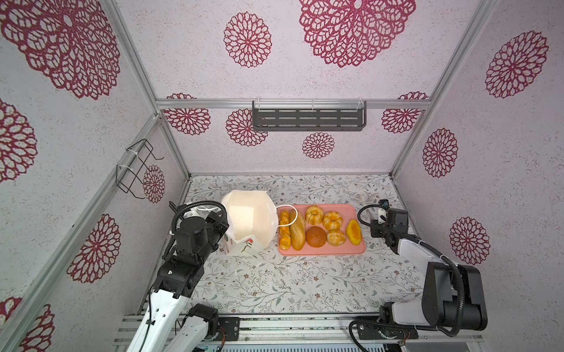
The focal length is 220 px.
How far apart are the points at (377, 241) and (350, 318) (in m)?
0.353
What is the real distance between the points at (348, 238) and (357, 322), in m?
0.325
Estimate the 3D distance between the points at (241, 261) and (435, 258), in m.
0.680
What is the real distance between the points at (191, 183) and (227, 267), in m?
0.553
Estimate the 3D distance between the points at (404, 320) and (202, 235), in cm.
58.9
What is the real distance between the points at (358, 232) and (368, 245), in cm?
7.3
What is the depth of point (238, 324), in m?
0.763
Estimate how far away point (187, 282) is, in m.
0.476
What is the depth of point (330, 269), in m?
0.896
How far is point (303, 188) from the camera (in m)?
1.184
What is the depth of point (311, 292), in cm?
84.1
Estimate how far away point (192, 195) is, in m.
1.155
